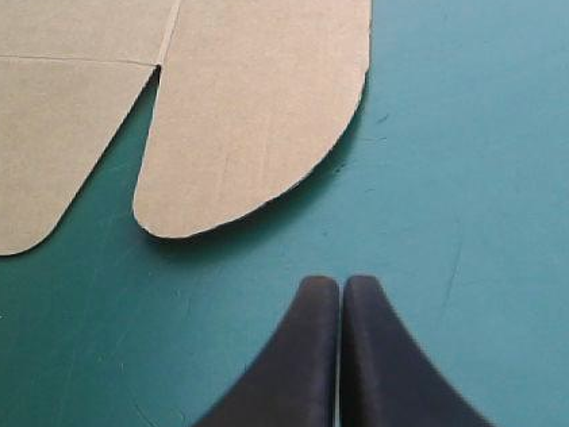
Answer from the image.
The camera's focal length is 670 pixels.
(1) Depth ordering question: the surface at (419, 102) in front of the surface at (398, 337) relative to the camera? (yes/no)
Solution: No
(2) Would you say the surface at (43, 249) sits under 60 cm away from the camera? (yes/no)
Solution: Yes
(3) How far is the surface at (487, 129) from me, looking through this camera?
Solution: 26.9 cm
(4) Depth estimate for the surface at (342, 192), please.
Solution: 26.1 cm
